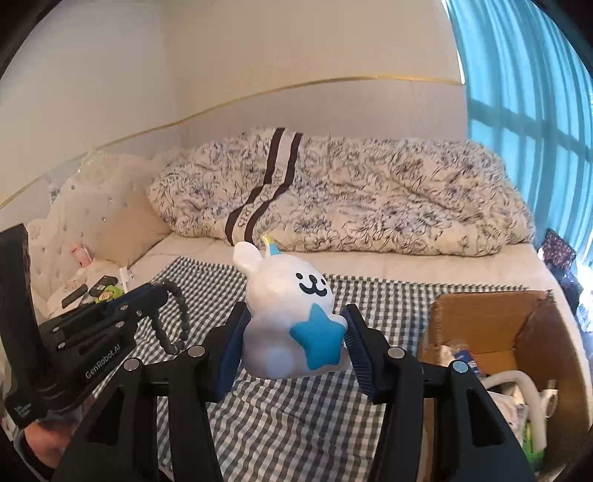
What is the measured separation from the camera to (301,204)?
813mm

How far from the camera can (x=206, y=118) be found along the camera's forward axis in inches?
55.86

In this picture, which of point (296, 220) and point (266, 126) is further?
point (266, 126)

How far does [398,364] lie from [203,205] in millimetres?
1002

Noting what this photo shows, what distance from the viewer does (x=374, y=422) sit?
25.2cm

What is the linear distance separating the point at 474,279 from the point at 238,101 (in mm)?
1594

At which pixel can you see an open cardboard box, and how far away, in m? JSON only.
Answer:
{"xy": [482, 315], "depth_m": 0.239}

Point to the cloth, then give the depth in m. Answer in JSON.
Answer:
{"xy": [297, 415], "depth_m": 0.286}

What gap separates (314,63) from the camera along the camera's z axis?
3.302 ft

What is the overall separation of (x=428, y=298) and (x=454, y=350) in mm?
189

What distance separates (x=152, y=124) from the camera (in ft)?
4.328

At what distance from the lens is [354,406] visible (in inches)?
11.29

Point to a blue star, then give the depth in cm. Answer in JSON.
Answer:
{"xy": [319, 337], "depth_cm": 8.9}

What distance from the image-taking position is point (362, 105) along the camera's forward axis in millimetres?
1057

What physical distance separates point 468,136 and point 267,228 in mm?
1250

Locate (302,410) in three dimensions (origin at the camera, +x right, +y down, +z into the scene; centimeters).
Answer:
(1.1, 25.2, 29.3)

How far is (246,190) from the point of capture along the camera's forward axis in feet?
3.100

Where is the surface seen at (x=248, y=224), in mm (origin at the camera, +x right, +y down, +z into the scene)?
(-165, -86, 776)

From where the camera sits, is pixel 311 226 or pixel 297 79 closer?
pixel 311 226

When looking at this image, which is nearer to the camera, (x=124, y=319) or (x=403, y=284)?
(x=124, y=319)
